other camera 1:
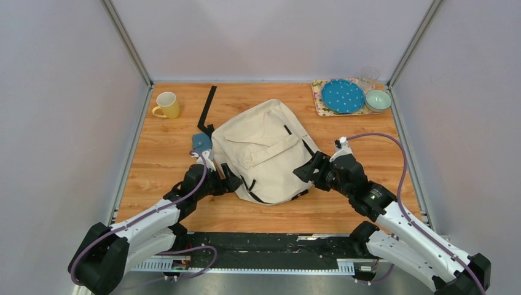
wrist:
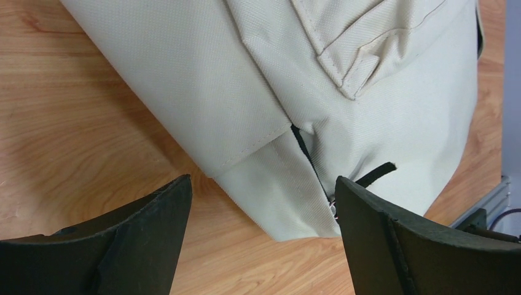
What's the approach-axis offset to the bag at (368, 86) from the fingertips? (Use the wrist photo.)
4.5 centimetres
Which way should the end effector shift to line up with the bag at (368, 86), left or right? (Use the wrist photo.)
right
